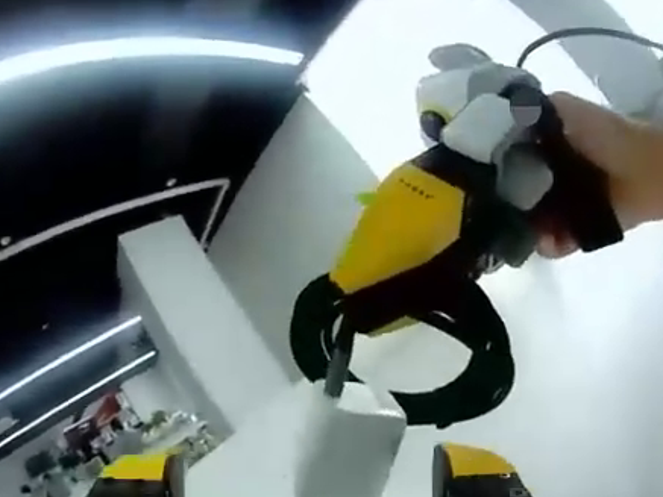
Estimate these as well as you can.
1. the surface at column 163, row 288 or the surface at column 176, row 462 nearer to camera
surface at column 176, row 462
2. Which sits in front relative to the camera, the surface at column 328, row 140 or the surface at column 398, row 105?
surface at column 398, row 105
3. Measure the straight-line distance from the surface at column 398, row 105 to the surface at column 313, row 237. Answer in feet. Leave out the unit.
4.6
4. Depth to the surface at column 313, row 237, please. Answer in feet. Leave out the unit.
9.7
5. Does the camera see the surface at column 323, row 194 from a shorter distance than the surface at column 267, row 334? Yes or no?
yes
